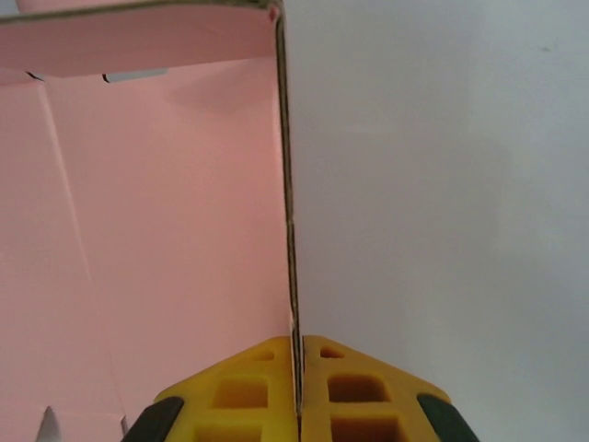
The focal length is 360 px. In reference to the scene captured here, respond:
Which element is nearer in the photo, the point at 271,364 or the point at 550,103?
the point at 271,364

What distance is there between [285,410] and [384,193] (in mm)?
155

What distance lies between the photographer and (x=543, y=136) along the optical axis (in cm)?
20.0

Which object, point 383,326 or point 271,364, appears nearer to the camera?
point 271,364

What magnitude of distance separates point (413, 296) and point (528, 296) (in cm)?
6.2

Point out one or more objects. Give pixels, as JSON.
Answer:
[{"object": "pink panel", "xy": [167, 230]}]

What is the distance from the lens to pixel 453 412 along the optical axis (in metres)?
0.06

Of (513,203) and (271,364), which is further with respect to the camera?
(513,203)

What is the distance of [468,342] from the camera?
19.0cm

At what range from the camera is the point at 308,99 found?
0.20m

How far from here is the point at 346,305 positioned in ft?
0.63

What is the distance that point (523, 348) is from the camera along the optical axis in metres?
0.19

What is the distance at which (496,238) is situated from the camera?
0.20 meters

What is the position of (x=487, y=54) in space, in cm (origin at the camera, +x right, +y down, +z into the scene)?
(11.0, -9.6, 20.6)

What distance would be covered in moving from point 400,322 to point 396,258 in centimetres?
3.4

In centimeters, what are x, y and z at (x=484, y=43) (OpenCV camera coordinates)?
(10.9, -10.2, 20.6)

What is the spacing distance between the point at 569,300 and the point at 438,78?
141 millimetres

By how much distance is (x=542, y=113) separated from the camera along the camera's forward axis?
0.20m
